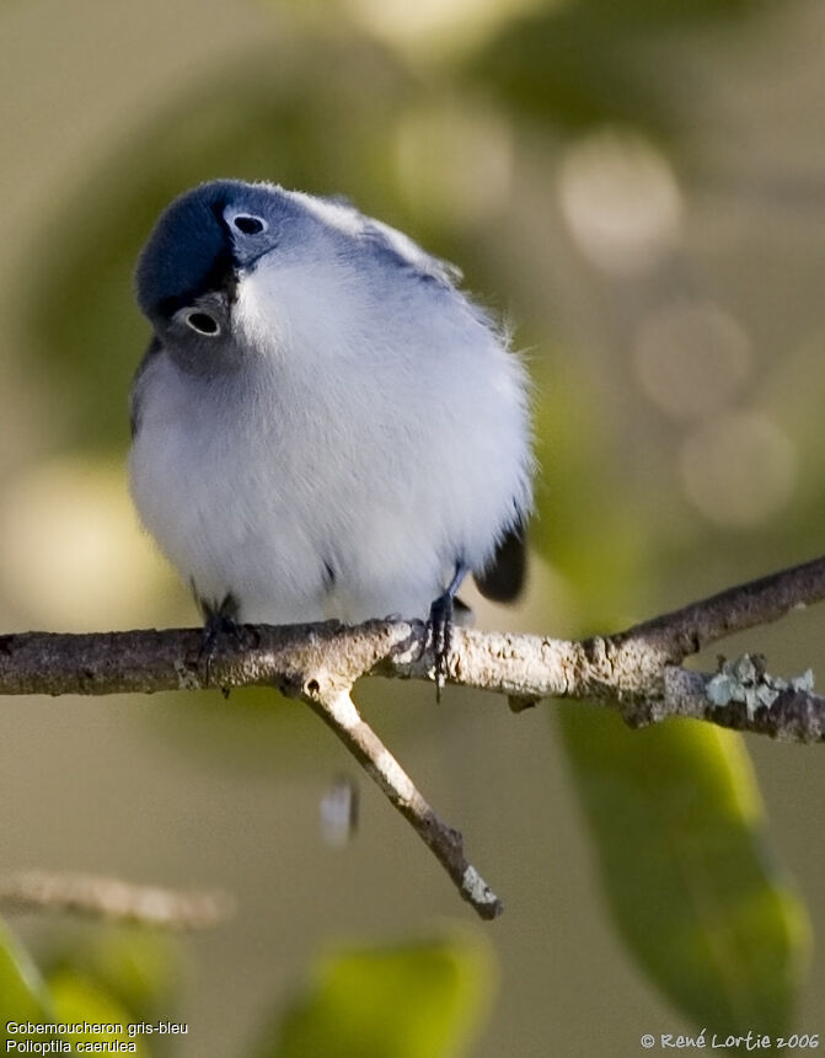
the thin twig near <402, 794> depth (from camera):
0.231 meters.
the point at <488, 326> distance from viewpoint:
0.311 meters.
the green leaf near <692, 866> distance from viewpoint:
0.247 meters.
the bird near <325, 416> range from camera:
0.276 meters.
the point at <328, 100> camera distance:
0.278 meters.
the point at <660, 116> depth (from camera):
0.282 meters.
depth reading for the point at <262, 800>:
0.396 meters.
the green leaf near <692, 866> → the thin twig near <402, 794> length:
0.036 meters.
